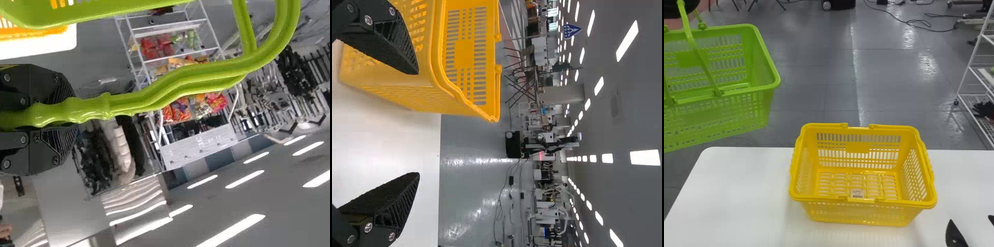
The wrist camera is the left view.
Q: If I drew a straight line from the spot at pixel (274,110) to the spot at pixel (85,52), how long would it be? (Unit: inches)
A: I get 103.8 inches.
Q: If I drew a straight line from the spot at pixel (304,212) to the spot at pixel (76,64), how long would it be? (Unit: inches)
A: I get 140.0 inches.
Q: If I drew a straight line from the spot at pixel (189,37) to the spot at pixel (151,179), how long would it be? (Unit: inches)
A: I get 106.8 inches.
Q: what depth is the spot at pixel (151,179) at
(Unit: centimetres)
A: The camera is 413.0 centimetres from the spot at pixel (151,179).
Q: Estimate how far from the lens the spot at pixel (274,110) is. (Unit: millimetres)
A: Close to 3406 millimetres.
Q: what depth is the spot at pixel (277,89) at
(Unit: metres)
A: I'd estimate 3.482 metres.
